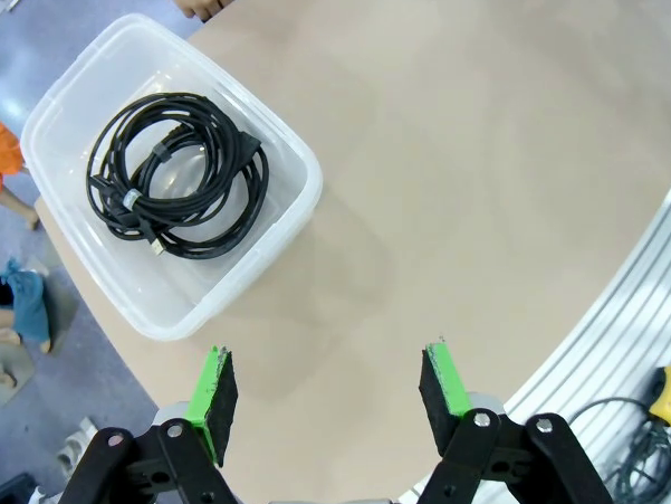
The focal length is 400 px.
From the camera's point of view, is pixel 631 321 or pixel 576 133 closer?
pixel 576 133

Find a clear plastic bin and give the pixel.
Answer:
(241,275)

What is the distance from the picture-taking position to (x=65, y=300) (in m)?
1.415

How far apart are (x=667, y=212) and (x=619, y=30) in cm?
31.4

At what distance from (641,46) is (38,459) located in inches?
93.32

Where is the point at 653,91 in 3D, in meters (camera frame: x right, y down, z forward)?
(0.447, -0.227, 0.409)

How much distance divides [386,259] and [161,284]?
238 mm

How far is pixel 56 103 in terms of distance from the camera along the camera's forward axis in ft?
1.217

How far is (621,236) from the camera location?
0.390 m

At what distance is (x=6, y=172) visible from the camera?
45.26 inches

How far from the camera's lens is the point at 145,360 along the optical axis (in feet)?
1.380

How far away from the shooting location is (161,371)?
417 millimetres

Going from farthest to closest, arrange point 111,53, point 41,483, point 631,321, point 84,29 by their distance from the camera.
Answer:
point 84,29 → point 41,483 → point 631,321 → point 111,53

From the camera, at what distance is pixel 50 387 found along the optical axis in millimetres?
1360

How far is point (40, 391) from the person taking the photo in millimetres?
1361

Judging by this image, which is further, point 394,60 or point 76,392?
point 76,392

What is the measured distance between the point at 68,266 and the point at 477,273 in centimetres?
49.7

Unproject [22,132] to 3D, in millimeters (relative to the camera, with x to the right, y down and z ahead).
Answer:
(-360, -140, 354)
